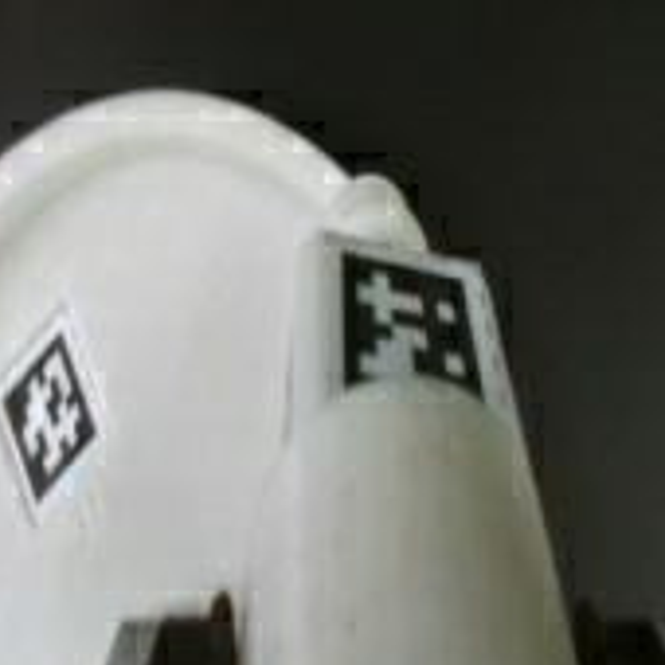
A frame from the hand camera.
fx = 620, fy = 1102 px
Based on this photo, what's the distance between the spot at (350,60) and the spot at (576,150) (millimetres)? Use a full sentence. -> Taking depth into account, the spot at (350,60) and the spot at (576,150) are 71 mm apart.
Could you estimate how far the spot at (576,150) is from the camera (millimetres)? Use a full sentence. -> The spot at (576,150) lies at roughly 185 mm from the camera.
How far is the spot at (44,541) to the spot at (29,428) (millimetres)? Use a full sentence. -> The real-world distance between the spot at (44,541) and the spot at (29,428) is approximately 18 mm.
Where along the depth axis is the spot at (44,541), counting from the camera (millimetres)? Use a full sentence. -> In camera coordinates, the spot at (44,541) has a depth of 174 mm.
